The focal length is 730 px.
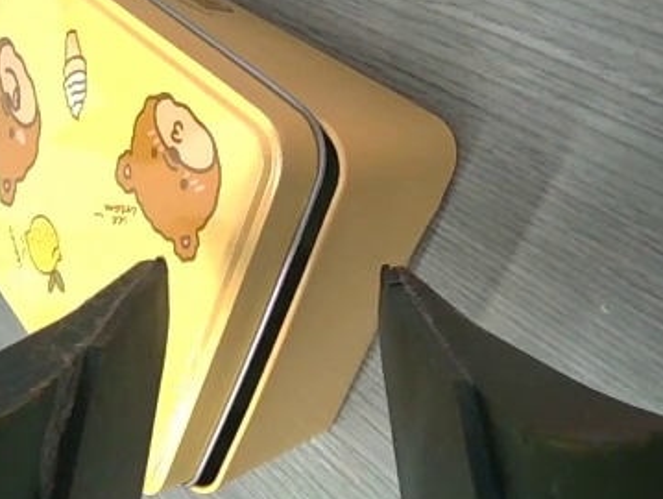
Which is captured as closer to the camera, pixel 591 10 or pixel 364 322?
pixel 591 10

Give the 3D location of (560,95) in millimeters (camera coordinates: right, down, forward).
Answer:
(55, -38, 177)

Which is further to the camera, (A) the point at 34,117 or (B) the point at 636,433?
(A) the point at 34,117

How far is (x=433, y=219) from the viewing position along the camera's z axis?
204 mm

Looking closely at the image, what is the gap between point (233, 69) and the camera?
6.64 inches

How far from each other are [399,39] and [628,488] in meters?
0.169

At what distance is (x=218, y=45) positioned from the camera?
0.585ft

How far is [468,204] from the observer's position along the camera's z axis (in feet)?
0.644

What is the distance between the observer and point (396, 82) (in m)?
0.204

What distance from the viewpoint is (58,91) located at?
20.6cm

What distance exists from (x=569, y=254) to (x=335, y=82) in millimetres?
73

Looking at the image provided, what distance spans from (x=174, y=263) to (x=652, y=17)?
0.407 feet

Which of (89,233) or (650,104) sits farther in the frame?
(89,233)

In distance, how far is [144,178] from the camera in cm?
18.1

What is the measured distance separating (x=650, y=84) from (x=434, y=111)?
0.055 metres

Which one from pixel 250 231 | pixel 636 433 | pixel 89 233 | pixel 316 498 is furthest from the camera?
pixel 316 498

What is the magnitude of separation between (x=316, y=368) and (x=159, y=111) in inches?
3.18

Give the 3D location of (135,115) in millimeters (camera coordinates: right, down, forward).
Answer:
(-50, -35, 181)

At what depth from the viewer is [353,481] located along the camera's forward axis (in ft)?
0.772

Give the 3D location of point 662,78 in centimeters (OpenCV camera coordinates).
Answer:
(7.3, -3.8, 16.3)

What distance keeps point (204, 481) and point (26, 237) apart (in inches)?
3.79

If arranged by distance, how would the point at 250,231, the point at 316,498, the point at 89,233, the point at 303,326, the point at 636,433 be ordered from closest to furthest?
the point at 636,433
the point at 250,231
the point at 303,326
the point at 89,233
the point at 316,498

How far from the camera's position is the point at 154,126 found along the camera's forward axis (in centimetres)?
17.6
